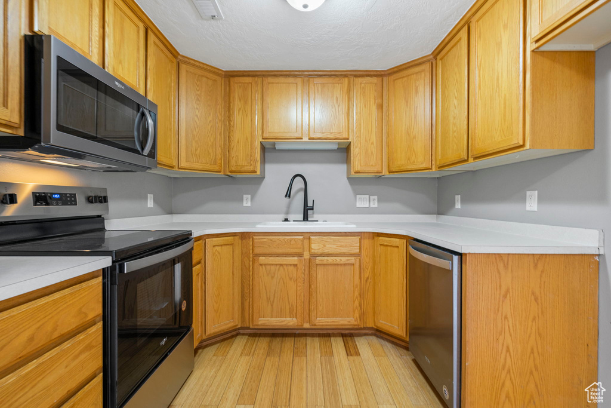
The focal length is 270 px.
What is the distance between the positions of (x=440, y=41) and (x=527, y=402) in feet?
7.16

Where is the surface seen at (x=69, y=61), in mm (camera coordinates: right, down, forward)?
(-909, -547, 1035)

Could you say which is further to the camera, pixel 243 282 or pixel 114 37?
pixel 243 282

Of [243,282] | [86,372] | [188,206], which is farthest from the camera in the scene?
[188,206]

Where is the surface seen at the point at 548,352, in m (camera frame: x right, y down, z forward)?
(1.07, 0.65, 1.18)

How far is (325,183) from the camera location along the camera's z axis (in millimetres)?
2652

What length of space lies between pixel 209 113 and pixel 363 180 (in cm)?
153

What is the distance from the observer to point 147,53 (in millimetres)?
1717

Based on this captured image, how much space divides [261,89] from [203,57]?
50cm

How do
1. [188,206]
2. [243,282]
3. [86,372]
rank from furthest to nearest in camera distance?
[188,206] → [243,282] → [86,372]

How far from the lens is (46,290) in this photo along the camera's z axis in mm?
759

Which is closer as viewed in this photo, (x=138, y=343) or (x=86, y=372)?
(x=86, y=372)

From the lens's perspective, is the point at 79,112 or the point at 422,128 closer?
the point at 79,112

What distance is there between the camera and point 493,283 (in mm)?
1217

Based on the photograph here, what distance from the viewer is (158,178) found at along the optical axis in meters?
2.37

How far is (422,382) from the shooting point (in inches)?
63.4

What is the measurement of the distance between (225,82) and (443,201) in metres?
2.26

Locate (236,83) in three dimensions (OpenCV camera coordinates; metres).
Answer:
(-0.60, -1.05, 2.34)

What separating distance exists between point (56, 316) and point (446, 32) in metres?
2.48

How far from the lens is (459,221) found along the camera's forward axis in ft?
7.28

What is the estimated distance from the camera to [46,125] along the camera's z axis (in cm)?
96

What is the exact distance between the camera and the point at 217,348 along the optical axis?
2.00 meters

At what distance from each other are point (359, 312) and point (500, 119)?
63.2 inches
